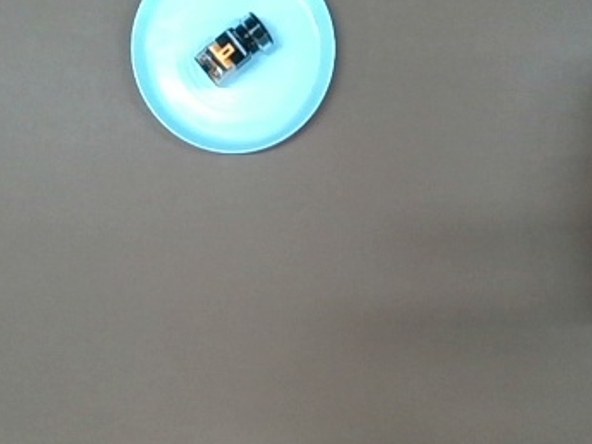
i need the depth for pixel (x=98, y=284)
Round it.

65 centimeters

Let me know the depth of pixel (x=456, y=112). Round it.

63 centimeters

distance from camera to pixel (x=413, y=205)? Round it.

64 centimeters

